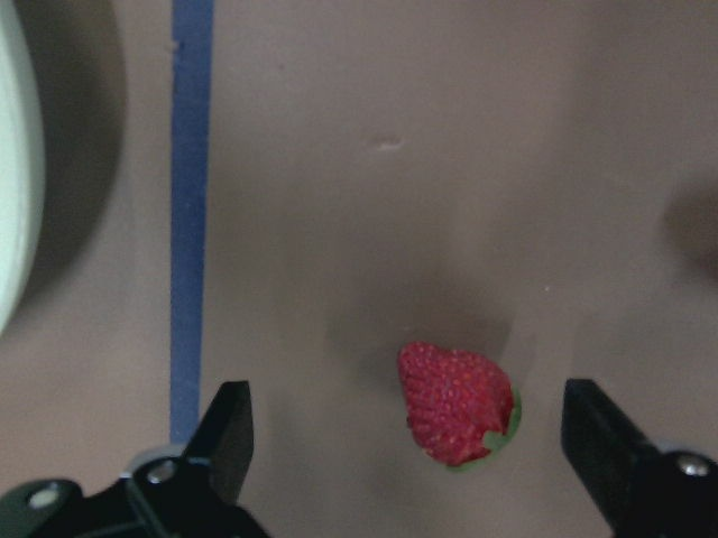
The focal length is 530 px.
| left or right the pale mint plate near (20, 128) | left |
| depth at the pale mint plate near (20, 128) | 109 mm |
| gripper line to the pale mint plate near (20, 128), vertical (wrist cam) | up 76 mm |
